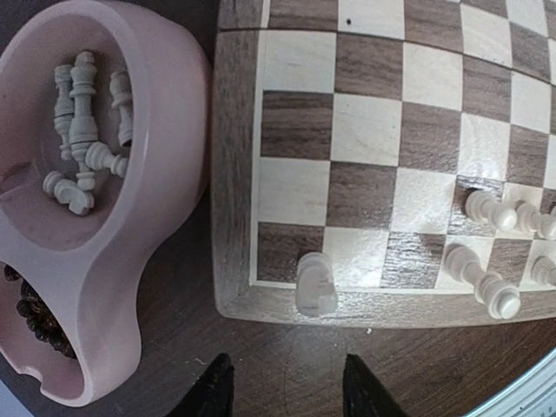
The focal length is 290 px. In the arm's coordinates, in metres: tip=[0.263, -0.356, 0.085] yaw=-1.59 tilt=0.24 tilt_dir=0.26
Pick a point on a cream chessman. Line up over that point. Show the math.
Cream chessman: at (314, 284)
Where the gripper would land: (296, 302)
Gap right in the picture ≈ 0.008 m
Gap up in the picture ≈ 0.023 m
Picture right, in the arm's axes = (cos(yaw), sin(yaw)) = (cos(-1.59), sin(-1.59)) = (-0.019, -1.000)
Picture up, in the arm's axes = (-sin(yaw), cos(yaw)) = (1.000, -0.019)
Move = gap right × picture right + gap up × picture up = 0.008 × (-0.019, -1.000) + 0.023 × (1.000, -0.019) = (0.023, -0.008) m
Target = tip + move = (0.263, -0.356) + (0.023, -0.008) = (0.286, -0.364) m
Distance to move = √(0.023² + (-0.008)²) = 0.024 m
Already lined up (within 0.02 m)? 0.024 ≥ 0.02, so no
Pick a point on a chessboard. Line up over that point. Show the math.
Chessboard: at (382, 130)
Where the gripper would land: (296, 302)
Gap right in the picture ≈ 0.037 m
Gap up in the picture ≈ 0.084 m
Picture right, in the arm's axes = (cos(yaw), sin(yaw)) = (cos(-1.59), sin(-1.59)) = (-0.019, -1.000)
Picture up, in the arm's axes = (-sin(yaw), cos(yaw)) = (1.000, -0.019)
Move = gap right × picture right + gap up × picture up = 0.037 × (-0.019, -1.000) + 0.084 × (1.000, -0.019) = (0.083, -0.039) m
Target = tip + move = (0.263, -0.356) + (0.083, -0.039) = (0.346, -0.395) m
Distance to move = √(0.083² + (-0.039)²) = 0.092 m
Already lined up (within 0.02 m)? 0.092 ≥ 0.02, so no
